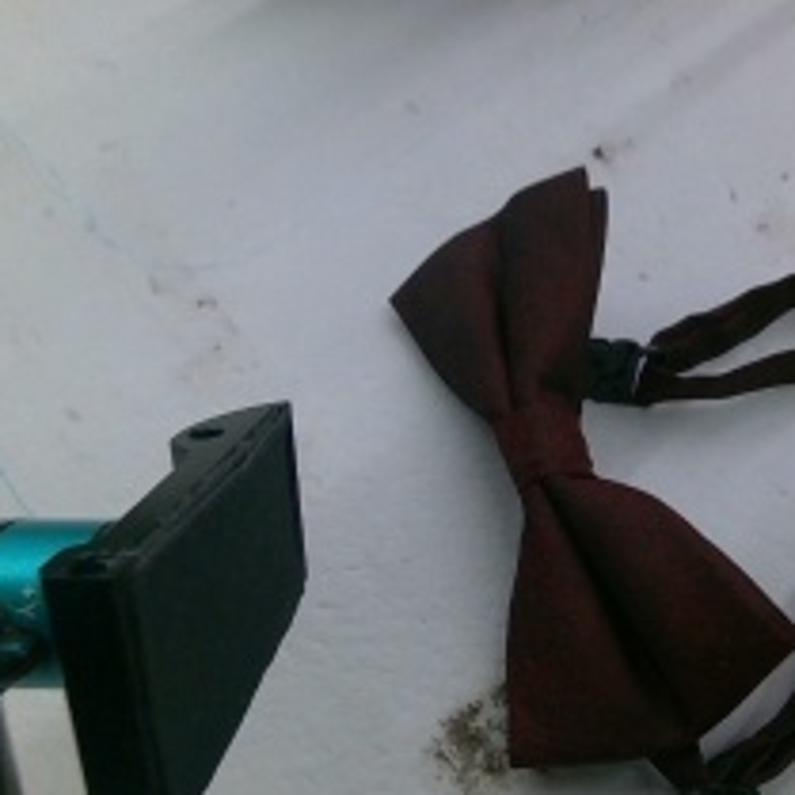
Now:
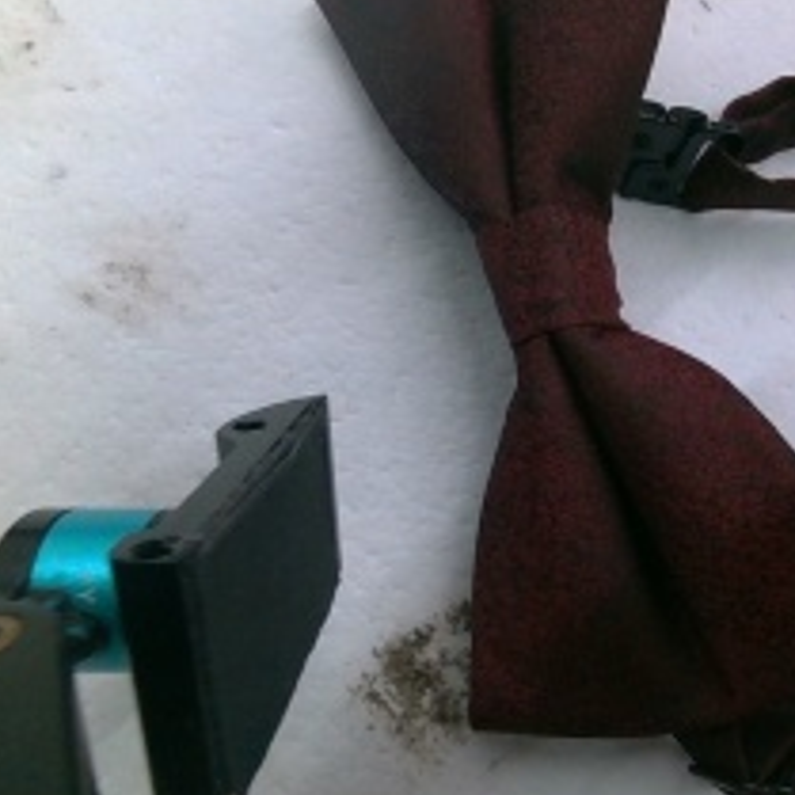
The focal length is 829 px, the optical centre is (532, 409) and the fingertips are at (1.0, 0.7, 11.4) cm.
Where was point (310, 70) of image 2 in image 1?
[387, 344]
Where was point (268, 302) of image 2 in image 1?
[363, 489]
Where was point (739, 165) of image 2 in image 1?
[666, 371]
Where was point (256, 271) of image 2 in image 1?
[355, 470]
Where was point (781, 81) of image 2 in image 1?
[690, 317]
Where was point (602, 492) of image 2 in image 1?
[583, 577]
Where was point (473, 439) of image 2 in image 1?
[502, 569]
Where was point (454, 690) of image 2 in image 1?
[498, 748]
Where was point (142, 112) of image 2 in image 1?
[284, 379]
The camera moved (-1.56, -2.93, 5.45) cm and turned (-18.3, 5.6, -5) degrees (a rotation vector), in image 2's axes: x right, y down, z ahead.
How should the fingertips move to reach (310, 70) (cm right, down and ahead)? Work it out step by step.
Same point in image 1: (387, 344)
Lens distortion: small
With the camera's turn undone = (387, 344) rotated by (18.3, -5.6, 5) degrees = (304, 38)
Disparity in y = 38 - 70 = -32 px
Pixels from centre = 38 - 409 = -371 px
Depth = (focal length * move down - pixels from centre * move ahead) / disparity = (829 * (-2.93) - (-371) * 5.45) / (-32) = (-2428.97 - (-2021.95)) / (-32) = -407.02 / (-32) = 12.7 cm
Right of the camera = (x - centre x) * depth / focal length = (310 - 532) * 12.7 / 829 = -3.4 cm
Down from the camera = (y - centre y) * depth / focal length = (70 - 409) * 12.7 / 829 = -5.2 cm
From the fingertips = (right, down, depth) - fingertips = (-3.4, -5.2, 12.7) - (1.0, 0.7, 11.4) = (-4.4, -5.9, 1.3) cm
Between the fingers? no
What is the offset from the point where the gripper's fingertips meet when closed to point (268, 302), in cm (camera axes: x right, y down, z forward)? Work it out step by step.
Same point in image 1: (363, 489)
Lens distortion: small
With the camera's turn undone = (363, 489) rotated by (18.3, -5.6, 5) degrees = (276, 200)
Disparity in y = 200 - 302 = -102 px
Pixels from centre = 200 - 409 = -209 px
Depth = (focal length * move down - pixels from centre * move ahead) / disparity = (829 * (-2.93) - (-209) * 5.45) / (-102) = (-2428.97 - (-1139.05)) / (-102) = -1289.92 / (-102) = 12.6 cm
Right of the camera = (x - centre x) * depth / focal length = (268 - 532) * 12.6 / 829 = -4.0 cm
Down from the camera = (y - centre y) * depth / focal length = (302 - 409) * 12.6 / 829 = -1.6 cm
From the fingertips = (right, down, depth) - fingertips = (-4.0, -1.6, 12.6) - (1.0, 0.7, 11.4) = (-5.0, -2.3, 1.2) cm
Between the fingers? no
